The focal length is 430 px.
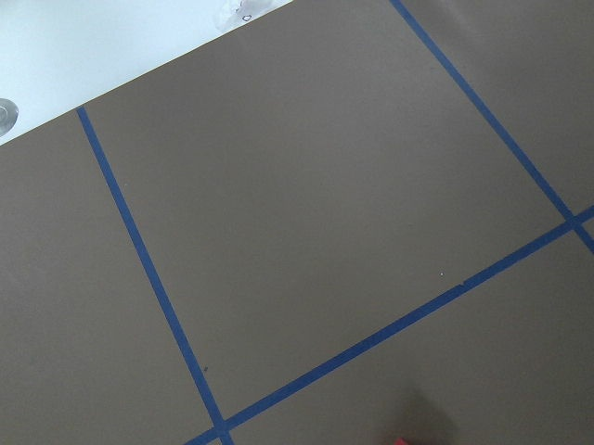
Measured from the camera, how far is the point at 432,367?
408 millimetres

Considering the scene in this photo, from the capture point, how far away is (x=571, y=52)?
19.53 inches

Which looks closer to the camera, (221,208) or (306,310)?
(306,310)

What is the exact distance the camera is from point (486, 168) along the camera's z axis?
46.2cm

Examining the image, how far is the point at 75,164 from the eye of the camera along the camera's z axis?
0.50 metres

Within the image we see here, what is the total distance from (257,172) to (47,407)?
1.037 ft

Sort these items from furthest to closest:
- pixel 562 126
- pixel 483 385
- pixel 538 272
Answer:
pixel 562 126, pixel 538 272, pixel 483 385

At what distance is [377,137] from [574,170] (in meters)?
0.21

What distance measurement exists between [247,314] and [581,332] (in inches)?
12.66

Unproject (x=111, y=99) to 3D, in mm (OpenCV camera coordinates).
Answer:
(-224, -151, 520)

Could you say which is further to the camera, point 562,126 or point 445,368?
point 562,126

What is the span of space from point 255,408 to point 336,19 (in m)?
0.46

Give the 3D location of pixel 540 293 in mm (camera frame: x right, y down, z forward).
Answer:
(238, 68, 421)

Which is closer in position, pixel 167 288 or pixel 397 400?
pixel 397 400

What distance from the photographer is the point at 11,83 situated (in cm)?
64.4

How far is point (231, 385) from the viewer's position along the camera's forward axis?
41.6 cm

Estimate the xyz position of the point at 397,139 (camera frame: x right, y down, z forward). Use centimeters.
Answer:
(11.2, -9.4, 47.9)

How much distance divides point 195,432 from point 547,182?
1.427ft

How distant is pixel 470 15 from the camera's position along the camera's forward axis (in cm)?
52.0

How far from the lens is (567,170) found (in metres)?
0.46

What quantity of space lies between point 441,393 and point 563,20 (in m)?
0.45

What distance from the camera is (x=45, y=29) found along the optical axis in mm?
672

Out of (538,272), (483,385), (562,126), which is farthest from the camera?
(562,126)
